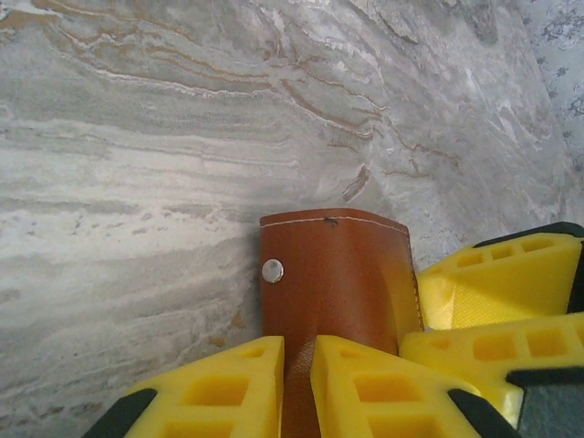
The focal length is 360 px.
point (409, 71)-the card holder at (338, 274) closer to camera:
the card holder at (338, 274)
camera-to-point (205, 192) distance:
10 cm
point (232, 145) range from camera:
11 cm
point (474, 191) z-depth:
23 cm
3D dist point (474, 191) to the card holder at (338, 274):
17 cm
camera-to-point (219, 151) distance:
11 cm
